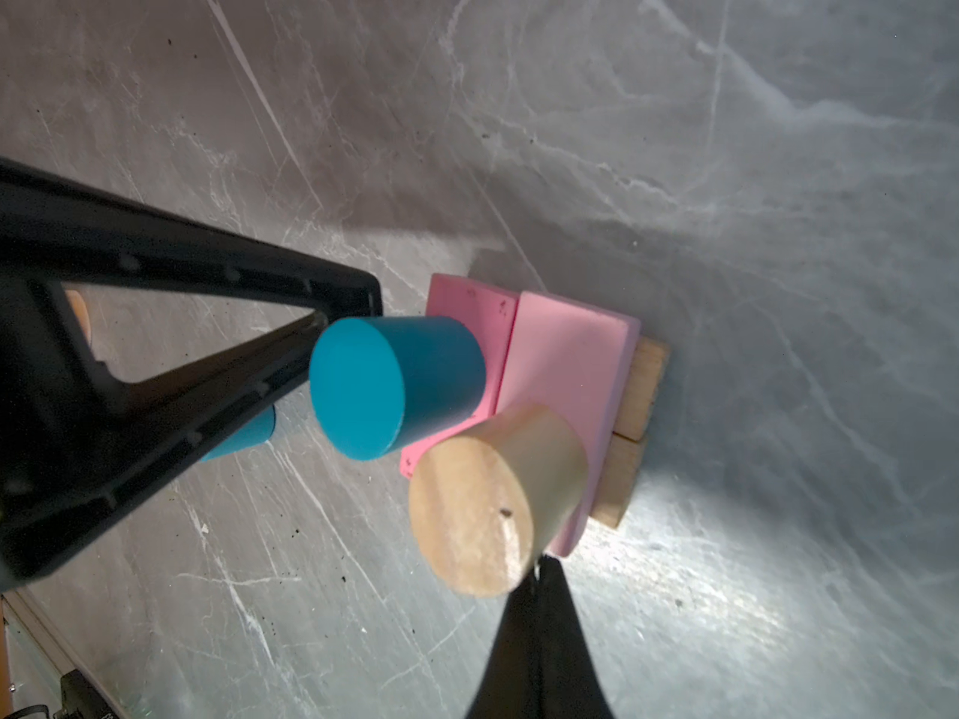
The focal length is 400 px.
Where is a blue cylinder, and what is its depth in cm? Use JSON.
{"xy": [394, 370], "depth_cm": 8.5}
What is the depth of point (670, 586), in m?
0.12
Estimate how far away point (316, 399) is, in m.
0.10
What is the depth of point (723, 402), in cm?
11.2
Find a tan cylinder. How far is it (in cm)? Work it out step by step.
Location: (498, 483)
Opposite edges: (432, 447), (553, 537)
Size in the image = sqrt((553 - 432)^2 + (537 - 447)^2) = 151 px
True size: about 2.8 cm
Depth = focal length * true size / size in the image = 400 * 2.8 / 151 = 7.4 cm
